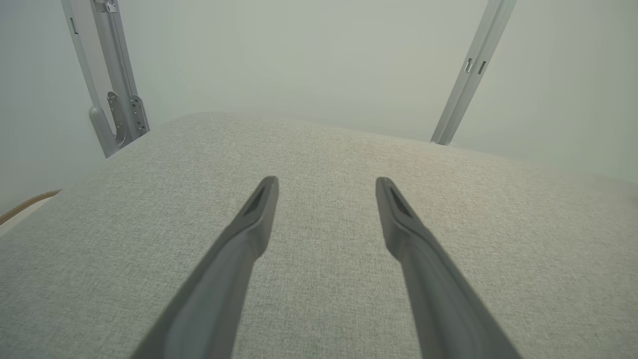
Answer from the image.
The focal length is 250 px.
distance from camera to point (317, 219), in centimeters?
25 cm.
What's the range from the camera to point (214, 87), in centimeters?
74 cm.
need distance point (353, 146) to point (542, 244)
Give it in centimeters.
26 cm.
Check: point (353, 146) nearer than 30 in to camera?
Yes.
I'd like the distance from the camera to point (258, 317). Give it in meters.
0.17 m.
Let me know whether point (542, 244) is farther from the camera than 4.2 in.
Yes.
